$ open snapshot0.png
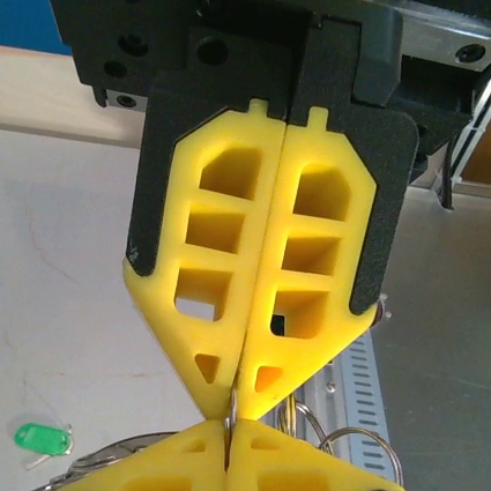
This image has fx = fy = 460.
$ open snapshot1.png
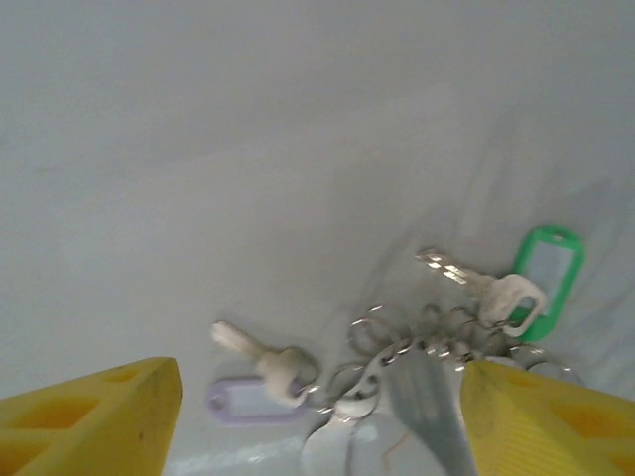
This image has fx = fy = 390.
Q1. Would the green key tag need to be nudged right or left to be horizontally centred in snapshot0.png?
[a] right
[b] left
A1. [a]

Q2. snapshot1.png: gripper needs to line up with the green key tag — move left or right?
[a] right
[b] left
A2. [a]

